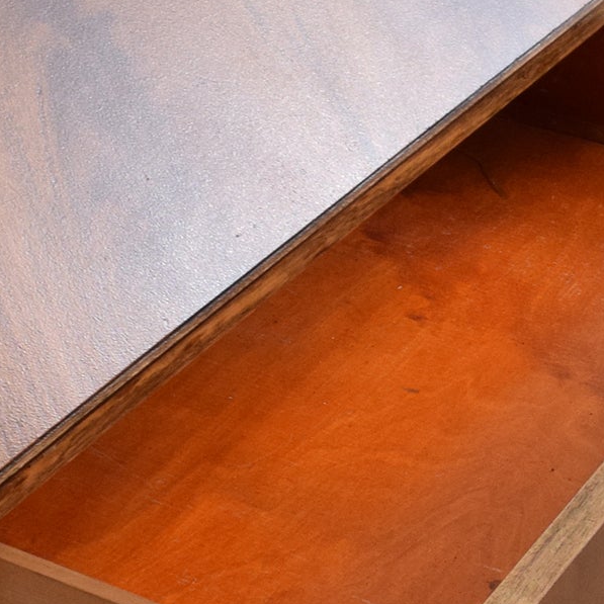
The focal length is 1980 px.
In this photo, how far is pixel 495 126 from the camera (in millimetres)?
1384

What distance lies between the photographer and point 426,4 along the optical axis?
1.10 meters

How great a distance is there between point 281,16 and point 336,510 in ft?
0.84

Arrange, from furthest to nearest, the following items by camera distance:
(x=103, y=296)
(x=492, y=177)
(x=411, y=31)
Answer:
(x=492, y=177) → (x=411, y=31) → (x=103, y=296)

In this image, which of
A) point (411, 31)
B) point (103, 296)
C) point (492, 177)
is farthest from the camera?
point (492, 177)

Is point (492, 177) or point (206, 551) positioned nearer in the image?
point (206, 551)

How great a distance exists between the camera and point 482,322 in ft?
3.85

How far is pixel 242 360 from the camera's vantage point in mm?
1126

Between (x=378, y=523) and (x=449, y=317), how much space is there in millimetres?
217

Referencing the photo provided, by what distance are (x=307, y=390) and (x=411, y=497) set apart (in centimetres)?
12

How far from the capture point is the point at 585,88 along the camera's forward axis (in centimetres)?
137

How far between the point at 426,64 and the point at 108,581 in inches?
13.4

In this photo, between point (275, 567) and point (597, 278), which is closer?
point (275, 567)

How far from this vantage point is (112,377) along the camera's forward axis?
877 mm

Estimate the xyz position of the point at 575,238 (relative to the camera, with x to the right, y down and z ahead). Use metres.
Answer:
(0.17, -0.04, 1.26)

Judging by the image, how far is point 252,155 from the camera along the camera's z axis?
0.97 meters

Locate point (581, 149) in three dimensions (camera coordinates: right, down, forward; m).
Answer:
(0.19, -0.11, 1.37)

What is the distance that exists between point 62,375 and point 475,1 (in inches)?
15.7

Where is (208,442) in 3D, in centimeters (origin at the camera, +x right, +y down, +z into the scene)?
(-5, 7, 105)

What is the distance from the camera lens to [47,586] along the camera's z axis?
0.85 m

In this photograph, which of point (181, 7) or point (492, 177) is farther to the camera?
point (492, 177)

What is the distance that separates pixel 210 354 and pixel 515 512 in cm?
22

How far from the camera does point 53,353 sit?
0.86m
